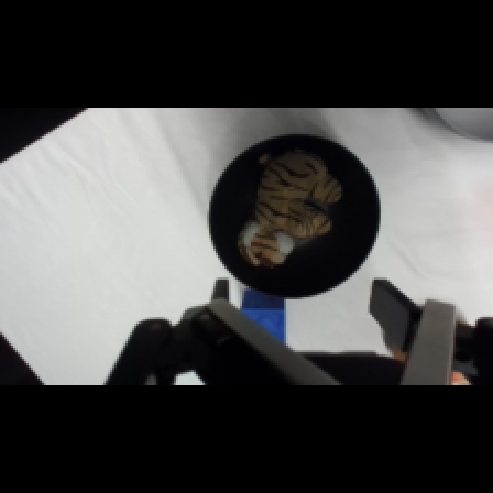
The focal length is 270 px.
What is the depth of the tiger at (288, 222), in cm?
29.1
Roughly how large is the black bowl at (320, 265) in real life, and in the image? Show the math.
Actual size ≈ 17.2 cm
Opposite edges: (218, 254), (370, 178)
Apparent size = √((370 - 218)² + (254 - 178)²) = 170 px
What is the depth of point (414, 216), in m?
0.320
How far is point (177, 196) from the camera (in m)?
0.339
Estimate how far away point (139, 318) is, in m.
0.404
